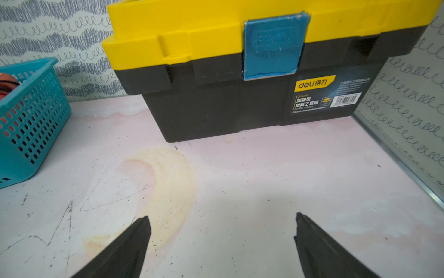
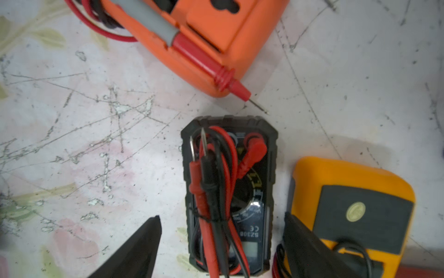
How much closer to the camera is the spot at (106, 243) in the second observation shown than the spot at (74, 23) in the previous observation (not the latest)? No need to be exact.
17 cm.
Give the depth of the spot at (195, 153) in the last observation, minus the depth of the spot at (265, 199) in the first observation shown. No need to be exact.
-10 cm.
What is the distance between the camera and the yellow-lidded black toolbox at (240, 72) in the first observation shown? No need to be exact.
18 cm.
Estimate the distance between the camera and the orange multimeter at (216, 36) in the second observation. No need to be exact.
8 cm.
